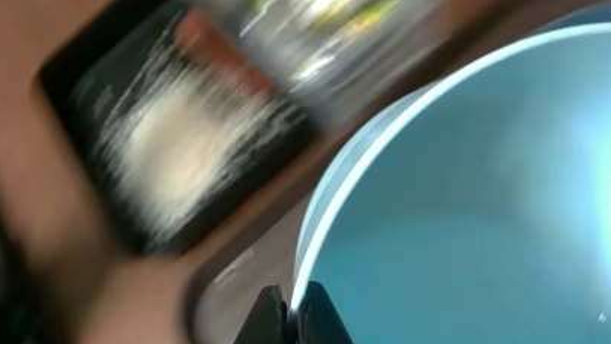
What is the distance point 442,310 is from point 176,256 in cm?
30.3

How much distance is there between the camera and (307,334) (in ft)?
0.243

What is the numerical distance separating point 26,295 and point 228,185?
0.736ft

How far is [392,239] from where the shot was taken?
130 millimetres

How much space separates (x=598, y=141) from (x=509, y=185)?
0.024 meters

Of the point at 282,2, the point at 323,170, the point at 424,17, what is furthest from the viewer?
the point at 282,2

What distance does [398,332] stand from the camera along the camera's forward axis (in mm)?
133

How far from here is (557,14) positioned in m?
0.379

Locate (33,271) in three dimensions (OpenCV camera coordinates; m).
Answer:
(-0.258, 0.094, 0.451)

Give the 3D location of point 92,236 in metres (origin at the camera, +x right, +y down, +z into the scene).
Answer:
(-0.198, 0.060, 0.444)

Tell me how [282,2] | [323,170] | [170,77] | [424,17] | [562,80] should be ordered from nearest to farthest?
[562,80]
[424,17]
[323,170]
[282,2]
[170,77]

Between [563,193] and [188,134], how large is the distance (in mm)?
358

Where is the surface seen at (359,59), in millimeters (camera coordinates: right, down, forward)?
(36, -76, 329)

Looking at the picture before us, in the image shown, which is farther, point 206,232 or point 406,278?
point 206,232

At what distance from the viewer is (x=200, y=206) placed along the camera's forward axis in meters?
0.393

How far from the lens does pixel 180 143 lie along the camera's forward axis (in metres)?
0.443

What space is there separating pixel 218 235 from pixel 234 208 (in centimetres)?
2.7

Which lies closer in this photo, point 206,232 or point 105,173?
point 206,232

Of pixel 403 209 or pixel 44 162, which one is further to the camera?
pixel 44 162

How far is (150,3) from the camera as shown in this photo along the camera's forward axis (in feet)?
1.697

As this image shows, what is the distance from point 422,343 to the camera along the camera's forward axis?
13.5 centimetres

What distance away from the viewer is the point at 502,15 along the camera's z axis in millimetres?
394

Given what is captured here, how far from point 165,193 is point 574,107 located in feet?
1.181
